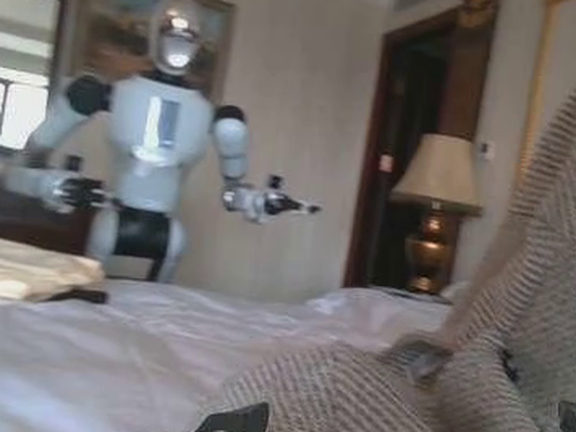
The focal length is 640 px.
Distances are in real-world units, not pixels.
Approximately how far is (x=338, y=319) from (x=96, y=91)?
0.943 m

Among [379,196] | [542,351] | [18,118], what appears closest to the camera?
[542,351]

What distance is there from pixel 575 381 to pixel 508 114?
274.4cm

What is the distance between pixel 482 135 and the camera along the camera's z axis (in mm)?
3003

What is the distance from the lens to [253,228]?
395.6 cm

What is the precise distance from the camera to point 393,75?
13.250 ft

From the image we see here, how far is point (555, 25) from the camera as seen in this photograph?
104.62 inches

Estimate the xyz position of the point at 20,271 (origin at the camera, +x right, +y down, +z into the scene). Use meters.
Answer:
(-0.528, 0.113, 1.355)

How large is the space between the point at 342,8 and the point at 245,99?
0.854 metres

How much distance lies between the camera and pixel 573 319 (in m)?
0.304

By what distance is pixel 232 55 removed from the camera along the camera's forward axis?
3829mm

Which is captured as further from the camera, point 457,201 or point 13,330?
point 457,201

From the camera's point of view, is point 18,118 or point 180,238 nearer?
point 180,238

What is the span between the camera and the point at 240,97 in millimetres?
3865

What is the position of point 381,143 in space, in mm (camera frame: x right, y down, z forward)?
(597, -458, 4052)

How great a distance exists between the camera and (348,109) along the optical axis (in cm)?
409.6

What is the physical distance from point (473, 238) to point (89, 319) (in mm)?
2144

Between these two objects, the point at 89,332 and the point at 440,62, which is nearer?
the point at 89,332

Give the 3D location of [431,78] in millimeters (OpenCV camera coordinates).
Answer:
(922, -880, 4078)

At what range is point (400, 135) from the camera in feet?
13.332

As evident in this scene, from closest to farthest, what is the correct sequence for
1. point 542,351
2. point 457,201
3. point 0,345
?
point 542,351 < point 0,345 < point 457,201

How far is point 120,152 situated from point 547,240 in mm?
1766

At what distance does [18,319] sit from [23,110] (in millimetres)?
2567
